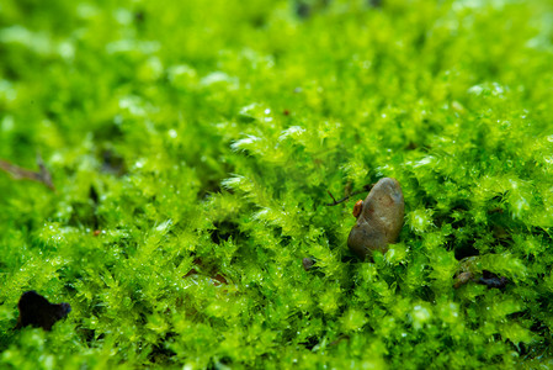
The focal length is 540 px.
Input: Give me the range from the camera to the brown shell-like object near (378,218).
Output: 8cm
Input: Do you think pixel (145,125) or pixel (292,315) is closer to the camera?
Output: Pixel (292,315)
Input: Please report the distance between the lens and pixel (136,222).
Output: 8cm
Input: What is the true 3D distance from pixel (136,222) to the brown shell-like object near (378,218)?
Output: 4cm
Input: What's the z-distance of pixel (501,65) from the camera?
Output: 10cm
